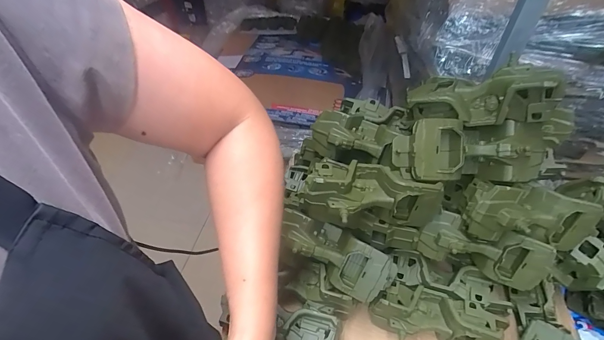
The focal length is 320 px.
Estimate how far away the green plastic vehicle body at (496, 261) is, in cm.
44.6
